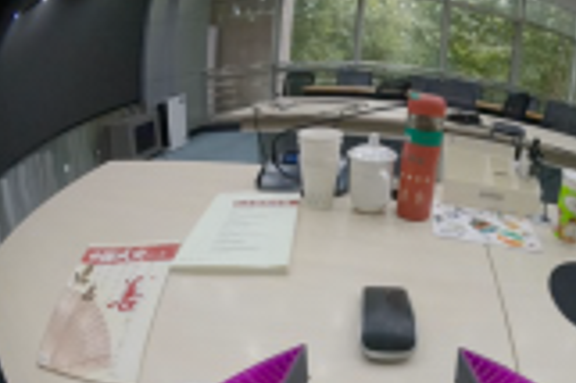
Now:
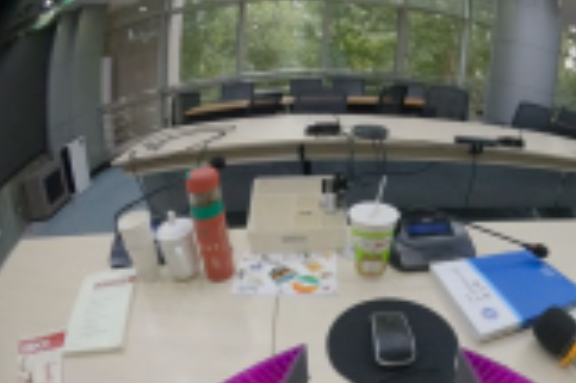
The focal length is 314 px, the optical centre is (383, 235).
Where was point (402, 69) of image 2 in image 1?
[516, 82]
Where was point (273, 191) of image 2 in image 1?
[464, 148]
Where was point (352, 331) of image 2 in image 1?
[574, 283]
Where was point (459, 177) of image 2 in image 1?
out of view
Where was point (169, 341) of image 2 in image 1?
[363, 269]
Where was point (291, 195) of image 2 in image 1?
[483, 155]
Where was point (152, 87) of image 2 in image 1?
[258, 63]
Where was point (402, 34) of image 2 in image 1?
[518, 46]
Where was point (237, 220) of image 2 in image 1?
hidden
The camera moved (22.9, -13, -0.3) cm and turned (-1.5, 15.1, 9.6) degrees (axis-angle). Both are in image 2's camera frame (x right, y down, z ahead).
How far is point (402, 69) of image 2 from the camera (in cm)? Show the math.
Match in image 1: (516, 82)
Lens distortion: too large to triangulate
Estimated depth ≈ 501.0 cm
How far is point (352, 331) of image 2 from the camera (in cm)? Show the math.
Match in image 1: (574, 283)
Lens distortion: too large to triangulate
Estimated depth ≈ 49.3 cm
